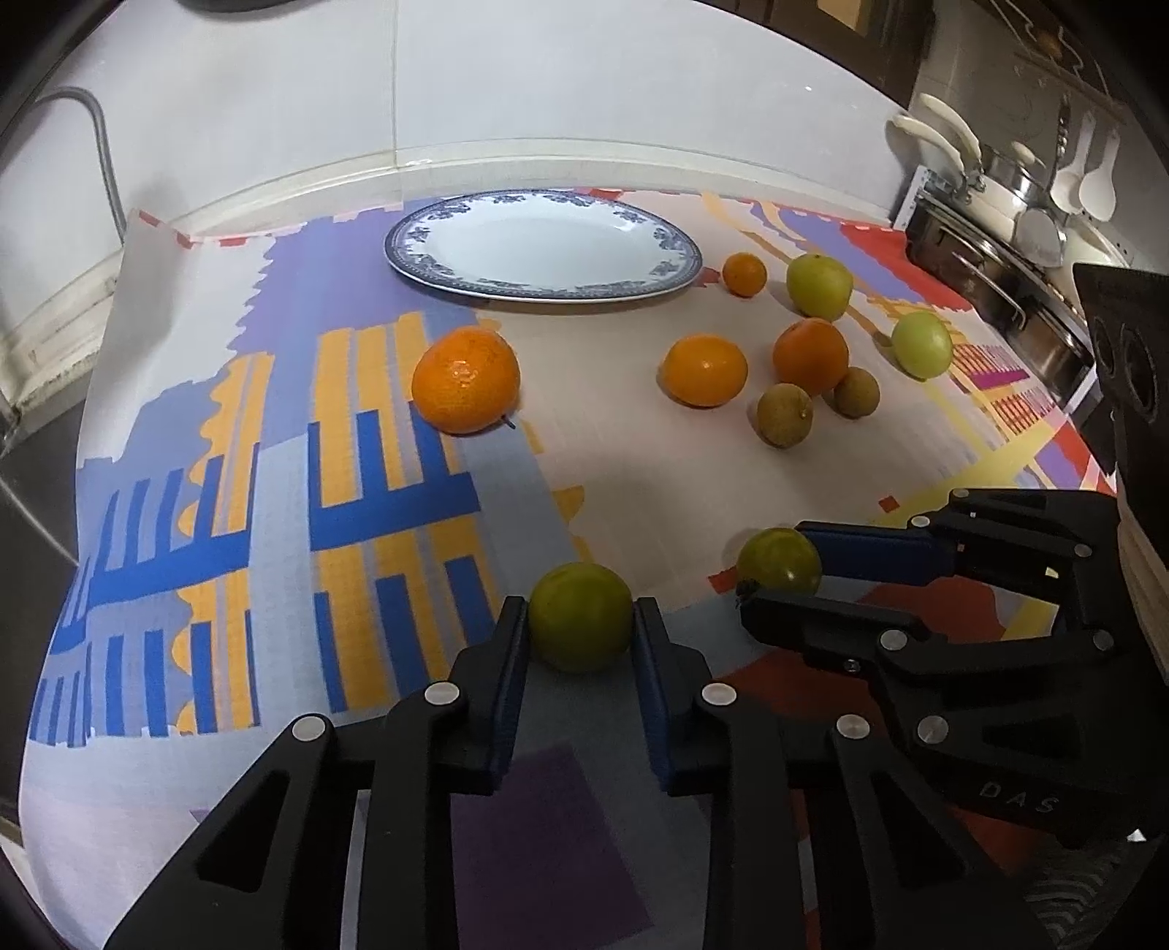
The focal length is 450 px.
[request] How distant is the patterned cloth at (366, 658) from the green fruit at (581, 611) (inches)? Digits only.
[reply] 2.6
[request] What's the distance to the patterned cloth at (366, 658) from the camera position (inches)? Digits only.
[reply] 4.5
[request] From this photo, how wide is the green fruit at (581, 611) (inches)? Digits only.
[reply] 1.0
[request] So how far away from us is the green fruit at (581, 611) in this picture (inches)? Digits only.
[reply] 4.1
